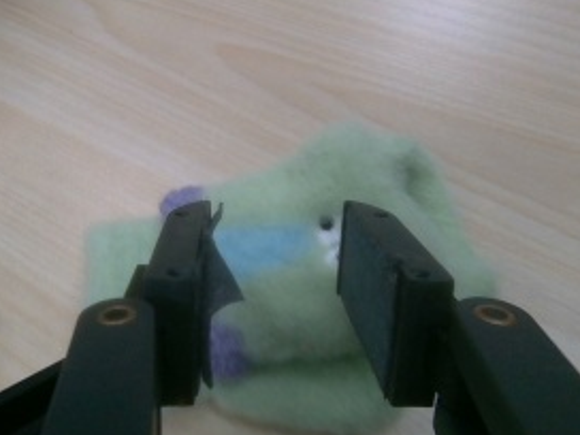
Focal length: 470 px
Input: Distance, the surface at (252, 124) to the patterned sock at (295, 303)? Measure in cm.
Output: roughly 8.6 centimeters
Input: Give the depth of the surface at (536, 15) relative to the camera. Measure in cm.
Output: The depth is 19.8 centimeters.
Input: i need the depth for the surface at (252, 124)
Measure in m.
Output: Roughly 0.177 meters.
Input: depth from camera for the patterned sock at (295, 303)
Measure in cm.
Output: The camera is 11.3 centimeters from the patterned sock at (295, 303).
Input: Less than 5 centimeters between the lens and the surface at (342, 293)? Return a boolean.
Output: False
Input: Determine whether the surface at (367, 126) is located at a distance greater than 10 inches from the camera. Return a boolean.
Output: False
